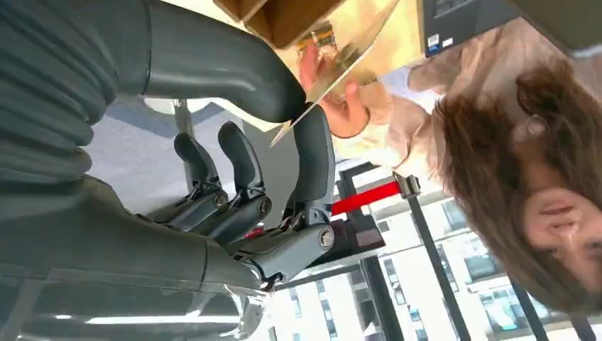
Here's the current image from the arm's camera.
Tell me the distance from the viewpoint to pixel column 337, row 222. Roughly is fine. approximately 44 inches
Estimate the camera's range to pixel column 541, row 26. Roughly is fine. approximately 7 inches
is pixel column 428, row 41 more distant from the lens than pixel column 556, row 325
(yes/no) no
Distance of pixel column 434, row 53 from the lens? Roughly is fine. approximately 20 inches
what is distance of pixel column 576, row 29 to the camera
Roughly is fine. approximately 6 inches
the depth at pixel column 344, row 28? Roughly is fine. approximately 16 inches
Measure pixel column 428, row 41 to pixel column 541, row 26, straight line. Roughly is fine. approximately 14 inches
